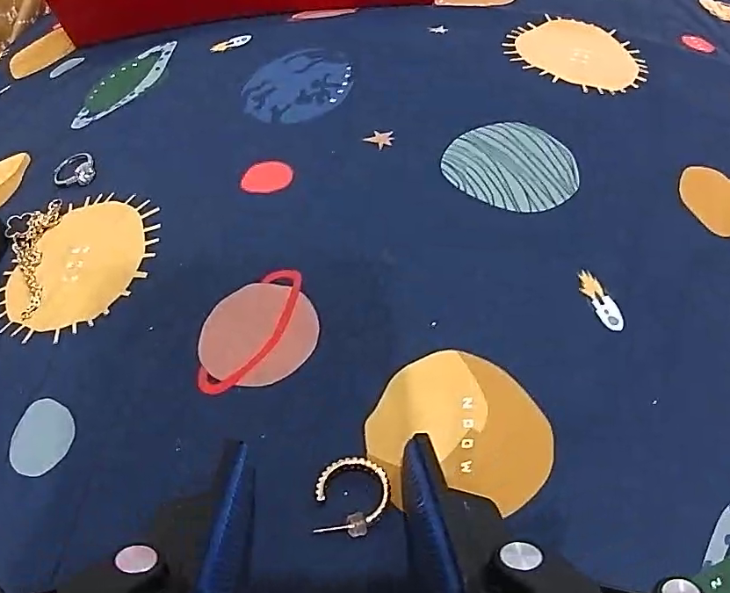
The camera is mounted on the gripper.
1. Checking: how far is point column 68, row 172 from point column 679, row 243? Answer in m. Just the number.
0.245
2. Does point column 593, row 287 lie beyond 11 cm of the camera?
Yes
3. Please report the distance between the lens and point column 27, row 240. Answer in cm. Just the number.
19.0
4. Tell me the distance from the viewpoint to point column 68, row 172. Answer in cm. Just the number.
21.3
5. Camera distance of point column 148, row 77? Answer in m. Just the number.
0.253
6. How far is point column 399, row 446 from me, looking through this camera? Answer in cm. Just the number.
12.9
